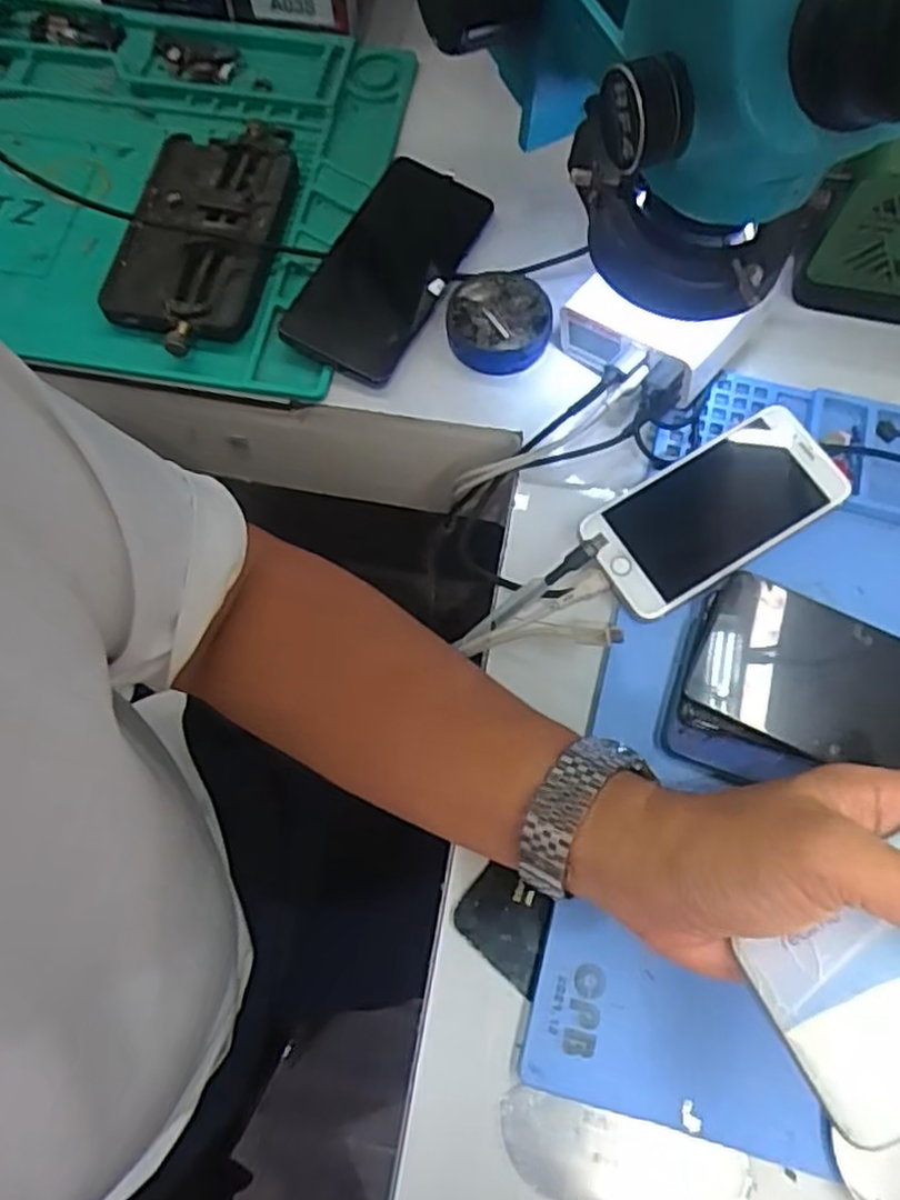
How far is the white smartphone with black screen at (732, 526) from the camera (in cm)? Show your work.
Edges: (606, 579), (820, 446)
Real size ~ 13.1 cm
Size in the image = sqrt((820 - 606)**2 + (579 - 446)**2) = 252 px
Focal length ~ 780 px
Depth = focal length * real size / size in the image = 780 * 13.1 / 252 = 40.5 cm
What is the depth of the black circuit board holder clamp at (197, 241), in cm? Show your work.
Edges: (266, 126), (170, 352)
Real size ~ 15.5 cm
Size in the image = sqrt((266 - 170)**2 + (352 - 126)**2) = 246 px
Depth = focal length * real size / size in the image = 780 * 15.5 / 246 = 49.1 cm
